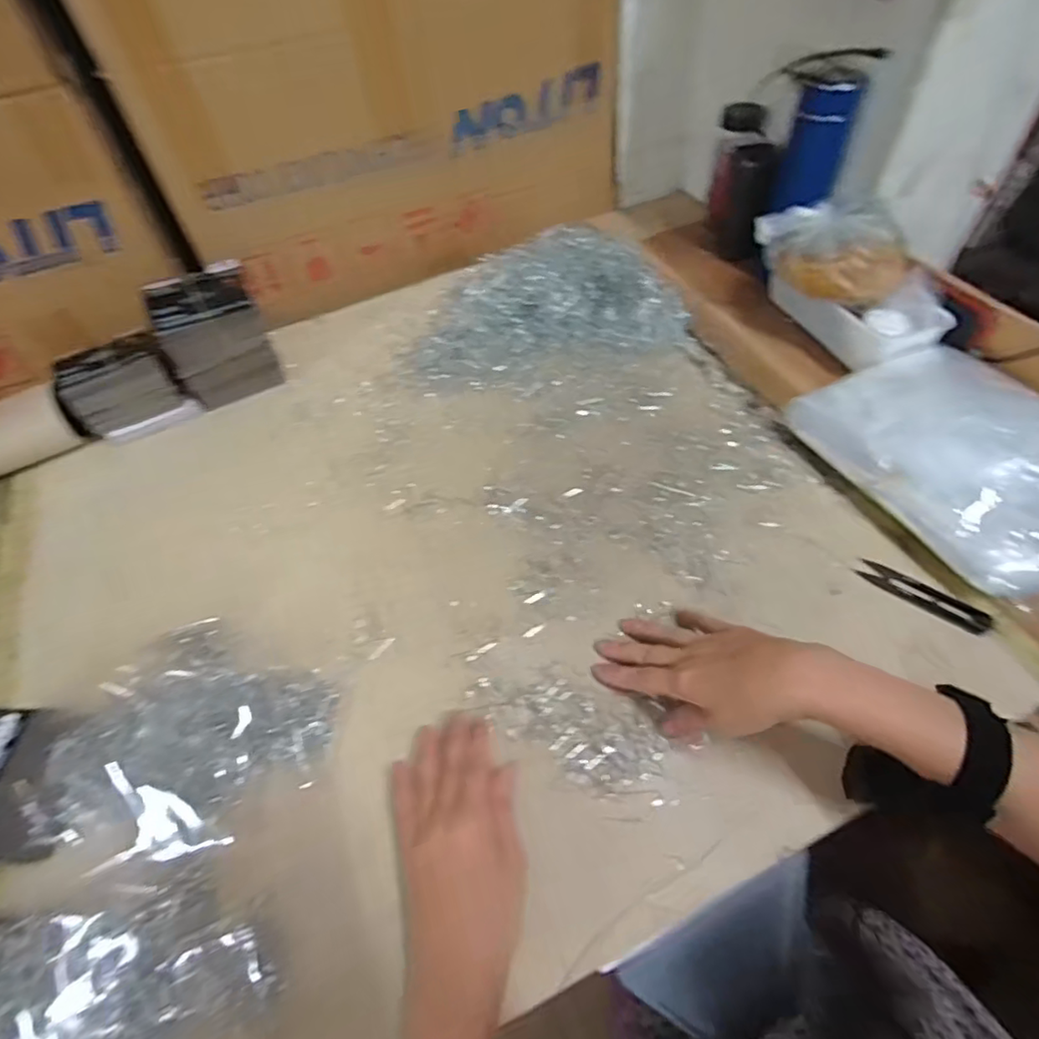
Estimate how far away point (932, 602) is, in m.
0.49
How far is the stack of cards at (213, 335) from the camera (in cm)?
67.5
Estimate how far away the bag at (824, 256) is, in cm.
64.9
